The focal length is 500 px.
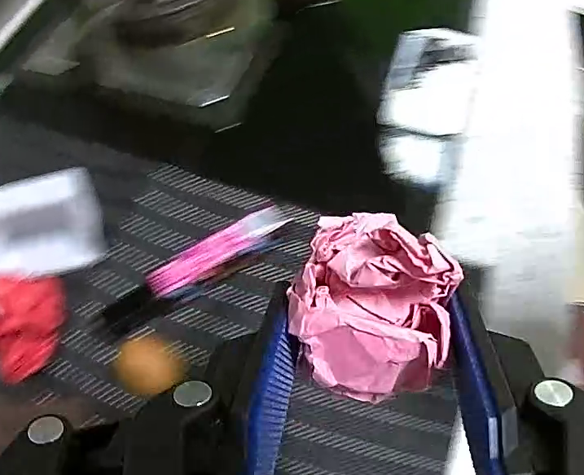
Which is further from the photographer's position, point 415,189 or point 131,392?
point 415,189

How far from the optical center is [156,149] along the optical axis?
13.22 inches

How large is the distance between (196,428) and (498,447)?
4.8 cm

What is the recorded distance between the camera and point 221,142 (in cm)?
33.3

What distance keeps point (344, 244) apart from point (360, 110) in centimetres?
24.8

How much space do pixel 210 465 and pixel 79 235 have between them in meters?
0.249

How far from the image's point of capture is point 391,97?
341 mm

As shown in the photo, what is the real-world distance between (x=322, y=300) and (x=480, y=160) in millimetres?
260

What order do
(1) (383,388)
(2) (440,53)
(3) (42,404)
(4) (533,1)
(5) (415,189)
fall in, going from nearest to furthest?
1. (1) (383,388)
2. (3) (42,404)
3. (5) (415,189)
4. (2) (440,53)
5. (4) (533,1)

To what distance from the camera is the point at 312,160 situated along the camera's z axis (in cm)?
32.4

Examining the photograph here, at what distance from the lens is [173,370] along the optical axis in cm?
26.8

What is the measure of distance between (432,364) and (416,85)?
287 millimetres

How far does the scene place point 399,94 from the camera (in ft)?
1.125

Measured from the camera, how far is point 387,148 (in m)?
0.323

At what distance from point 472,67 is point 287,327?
330 millimetres

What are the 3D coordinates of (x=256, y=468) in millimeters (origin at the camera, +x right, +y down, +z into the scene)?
(-7, 37, 74)

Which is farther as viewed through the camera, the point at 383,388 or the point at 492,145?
the point at 492,145

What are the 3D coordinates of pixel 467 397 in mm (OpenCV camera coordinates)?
(33, 32, 89)

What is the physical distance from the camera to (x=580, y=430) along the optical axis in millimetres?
64

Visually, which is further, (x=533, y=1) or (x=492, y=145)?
(x=533, y=1)

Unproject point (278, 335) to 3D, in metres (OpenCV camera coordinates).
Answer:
(-0.003, 0.020, 0.102)

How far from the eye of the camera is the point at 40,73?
0.371 metres

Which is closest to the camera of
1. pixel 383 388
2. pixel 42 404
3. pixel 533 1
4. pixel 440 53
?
pixel 383 388
